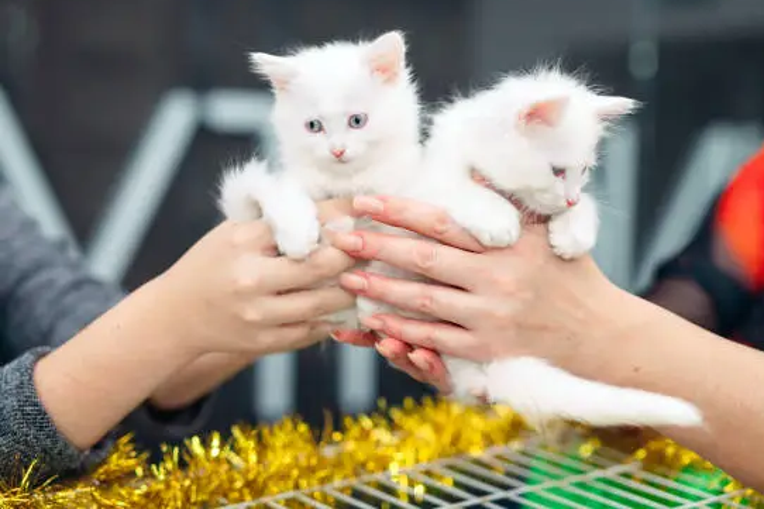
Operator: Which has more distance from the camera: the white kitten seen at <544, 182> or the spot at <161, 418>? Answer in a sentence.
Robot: Between the spot at <161, 418> and the white kitten seen at <544, 182>, the object deeper in the scene is the spot at <161, 418>.
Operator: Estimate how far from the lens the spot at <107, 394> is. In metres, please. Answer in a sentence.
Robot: Relative to the camera, the spot at <107, 394> sits at a depth of 0.895 metres.
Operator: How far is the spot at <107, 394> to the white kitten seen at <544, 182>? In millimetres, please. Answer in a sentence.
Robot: From the spot at <107, 394> to the white kitten seen at <544, 182> it is 299 millimetres.
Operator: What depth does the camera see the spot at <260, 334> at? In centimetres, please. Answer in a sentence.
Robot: The estimated depth of the spot at <260, 334> from the camera is 89.0 centimetres.
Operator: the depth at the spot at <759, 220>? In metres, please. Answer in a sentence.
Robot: The distance from the camera to the spot at <759, 220> is 1.000 metres.
